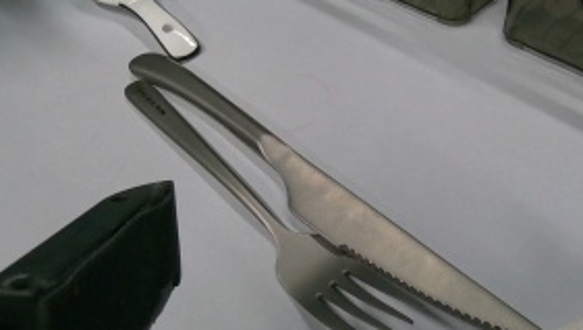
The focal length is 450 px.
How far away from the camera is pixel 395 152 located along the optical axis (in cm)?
18.0

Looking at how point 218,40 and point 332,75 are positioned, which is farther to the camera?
point 218,40

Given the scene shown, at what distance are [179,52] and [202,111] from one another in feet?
0.171

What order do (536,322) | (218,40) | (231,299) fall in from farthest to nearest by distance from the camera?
(218,40) > (231,299) > (536,322)

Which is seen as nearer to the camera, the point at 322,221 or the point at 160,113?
the point at 322,221

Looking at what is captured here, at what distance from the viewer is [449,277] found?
0.141 meters

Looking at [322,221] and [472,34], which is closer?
[322,221]

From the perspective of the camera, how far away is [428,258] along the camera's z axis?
5.77 inches

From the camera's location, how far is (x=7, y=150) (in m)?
0.230

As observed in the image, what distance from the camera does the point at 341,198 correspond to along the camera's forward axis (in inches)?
6.69

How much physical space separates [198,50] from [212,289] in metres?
0.145

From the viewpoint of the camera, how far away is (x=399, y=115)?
19.3cm

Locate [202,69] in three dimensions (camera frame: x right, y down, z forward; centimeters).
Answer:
(-4.6, -5.0, 24.3)

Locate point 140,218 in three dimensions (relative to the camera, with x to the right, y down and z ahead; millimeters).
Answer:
(-23, 8, 74)

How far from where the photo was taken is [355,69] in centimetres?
21.9

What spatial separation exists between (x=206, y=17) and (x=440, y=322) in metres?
0.219

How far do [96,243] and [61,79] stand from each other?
22.6 cm

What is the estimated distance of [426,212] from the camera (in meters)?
0.159

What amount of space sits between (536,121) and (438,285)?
8.5 centimetres

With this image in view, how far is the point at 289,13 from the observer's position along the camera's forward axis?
262mm

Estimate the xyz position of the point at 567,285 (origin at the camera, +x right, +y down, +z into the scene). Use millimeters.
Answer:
(86, 38, 131)

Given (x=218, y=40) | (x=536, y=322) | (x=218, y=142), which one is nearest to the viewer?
(x=536, y=322)

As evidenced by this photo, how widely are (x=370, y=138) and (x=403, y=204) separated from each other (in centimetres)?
3.6
